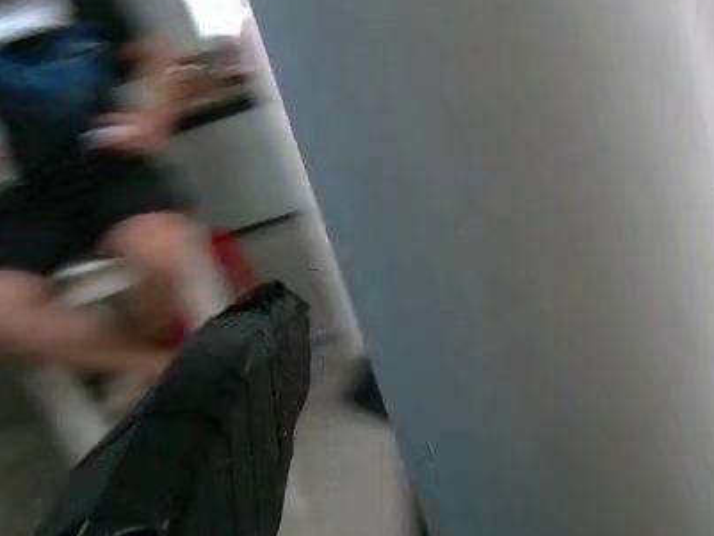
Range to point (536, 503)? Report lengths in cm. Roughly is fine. 6
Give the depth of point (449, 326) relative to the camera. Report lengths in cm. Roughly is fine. 6
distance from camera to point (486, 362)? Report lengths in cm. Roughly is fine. 6
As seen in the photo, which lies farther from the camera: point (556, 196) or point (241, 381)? point (241, 381)
